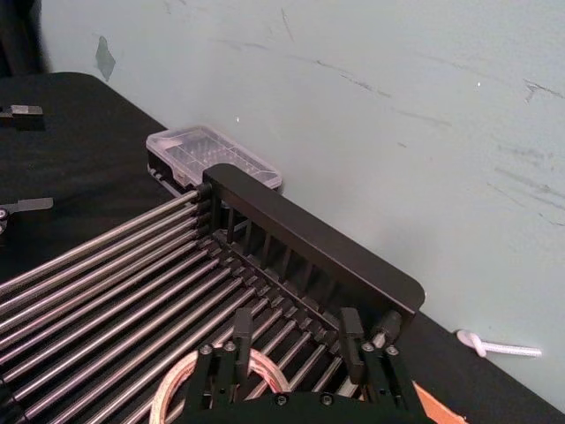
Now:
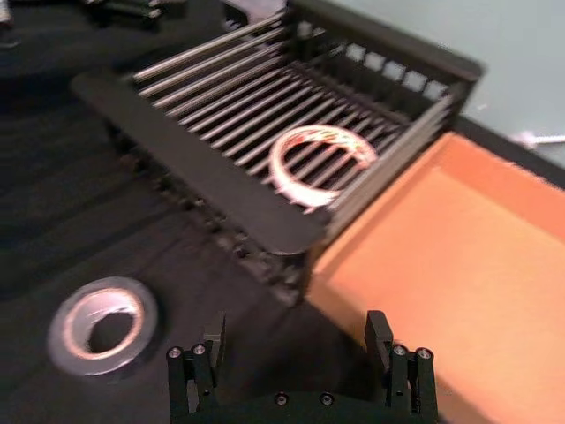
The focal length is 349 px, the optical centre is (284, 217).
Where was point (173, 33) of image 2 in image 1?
[84, 177]
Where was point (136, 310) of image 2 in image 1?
out of view
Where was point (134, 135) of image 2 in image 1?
out of view
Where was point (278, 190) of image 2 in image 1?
out of view
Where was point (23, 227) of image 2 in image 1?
out of view
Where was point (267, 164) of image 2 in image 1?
[151, 407]
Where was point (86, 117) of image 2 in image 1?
out of view
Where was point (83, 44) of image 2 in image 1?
out of view
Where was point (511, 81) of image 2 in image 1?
[454, 279]
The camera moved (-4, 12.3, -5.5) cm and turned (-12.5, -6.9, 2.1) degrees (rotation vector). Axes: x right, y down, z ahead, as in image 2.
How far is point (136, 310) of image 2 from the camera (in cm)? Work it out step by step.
Same point in image 1: out of view, so can't triangulate
Depth: about 21.0 cm
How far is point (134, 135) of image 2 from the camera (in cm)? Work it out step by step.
Same point in image 1: out of view, so can't triangulate
Depth: about 21.7 cm
